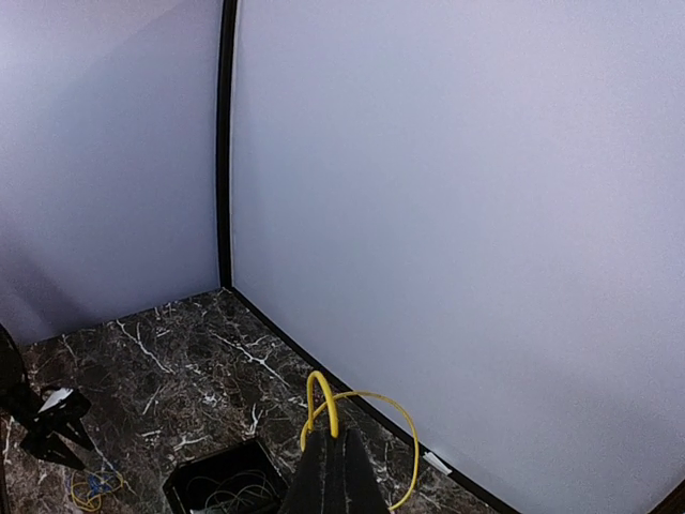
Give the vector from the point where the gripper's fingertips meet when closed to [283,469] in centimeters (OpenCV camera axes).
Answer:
(-8.3, 30.4, 45.0)

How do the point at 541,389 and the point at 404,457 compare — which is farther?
the point at 404,457

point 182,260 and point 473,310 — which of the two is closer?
point 473,310

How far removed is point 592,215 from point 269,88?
699mm

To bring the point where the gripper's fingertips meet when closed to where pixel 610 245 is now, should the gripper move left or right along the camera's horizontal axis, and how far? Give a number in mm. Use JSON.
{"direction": "right", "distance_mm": 323}

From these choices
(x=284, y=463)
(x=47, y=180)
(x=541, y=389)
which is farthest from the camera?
(x=47, y=180)

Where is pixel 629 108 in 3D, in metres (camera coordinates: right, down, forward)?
(0.325, -0.163, 0.286)

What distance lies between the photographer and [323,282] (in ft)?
2.522

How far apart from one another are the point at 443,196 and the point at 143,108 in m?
0.747

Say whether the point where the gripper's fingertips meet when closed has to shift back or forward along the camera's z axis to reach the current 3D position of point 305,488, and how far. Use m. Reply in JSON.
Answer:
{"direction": "back", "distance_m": 0.028}

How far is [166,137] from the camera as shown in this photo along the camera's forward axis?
860 millimetres

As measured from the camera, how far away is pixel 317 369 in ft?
2.647

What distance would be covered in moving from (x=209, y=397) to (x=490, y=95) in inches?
28.59

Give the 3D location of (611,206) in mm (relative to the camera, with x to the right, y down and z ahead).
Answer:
(317, -59, 331)

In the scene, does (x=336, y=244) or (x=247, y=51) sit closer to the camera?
(x=336, y=244)

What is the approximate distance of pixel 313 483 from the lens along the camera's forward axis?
0.067 m

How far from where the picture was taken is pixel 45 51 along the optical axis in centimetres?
55.8

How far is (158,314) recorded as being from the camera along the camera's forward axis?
925 millimetres

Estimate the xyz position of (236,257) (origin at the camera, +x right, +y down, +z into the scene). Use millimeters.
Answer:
(-290, -1, 1078)

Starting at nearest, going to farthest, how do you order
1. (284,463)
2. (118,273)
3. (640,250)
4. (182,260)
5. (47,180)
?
(640,250)
(284,463)
(47,180)
(118,273)
(182,260)

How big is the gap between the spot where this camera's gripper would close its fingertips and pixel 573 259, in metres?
0.414

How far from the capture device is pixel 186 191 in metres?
0.959

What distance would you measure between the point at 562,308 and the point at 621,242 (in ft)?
0.382

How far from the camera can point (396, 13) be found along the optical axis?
478 mm

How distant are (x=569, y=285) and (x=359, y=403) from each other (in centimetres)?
50.2

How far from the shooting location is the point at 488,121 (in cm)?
42.6

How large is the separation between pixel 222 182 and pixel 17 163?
0.570 m
